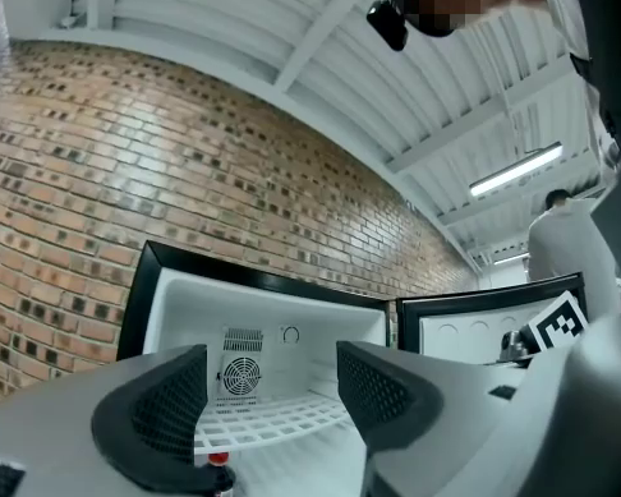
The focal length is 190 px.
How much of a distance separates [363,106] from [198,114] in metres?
1.535

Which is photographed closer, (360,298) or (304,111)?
(360,298)

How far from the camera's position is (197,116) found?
2.409ft

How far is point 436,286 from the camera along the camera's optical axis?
203.8 centimetres

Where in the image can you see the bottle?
(220,495)

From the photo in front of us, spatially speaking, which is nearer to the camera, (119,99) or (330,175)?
(119,99)

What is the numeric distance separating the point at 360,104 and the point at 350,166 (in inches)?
28.45

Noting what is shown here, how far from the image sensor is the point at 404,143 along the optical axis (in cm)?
200.0

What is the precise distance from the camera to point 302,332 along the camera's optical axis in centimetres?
47.7

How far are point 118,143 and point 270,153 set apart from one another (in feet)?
2.384

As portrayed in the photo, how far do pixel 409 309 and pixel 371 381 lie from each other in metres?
0.316

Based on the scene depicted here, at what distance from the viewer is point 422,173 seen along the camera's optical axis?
2.294 metres

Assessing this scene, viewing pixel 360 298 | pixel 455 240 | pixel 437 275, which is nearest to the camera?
pixel 360 298

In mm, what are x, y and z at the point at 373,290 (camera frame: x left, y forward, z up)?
(-406, 1215, -266)

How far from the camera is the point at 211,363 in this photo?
31.4 centimetres

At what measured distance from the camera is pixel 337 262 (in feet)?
3.481

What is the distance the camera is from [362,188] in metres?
1.509

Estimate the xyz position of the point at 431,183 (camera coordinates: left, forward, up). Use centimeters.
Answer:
(-166.9, 243.9, 87.4)
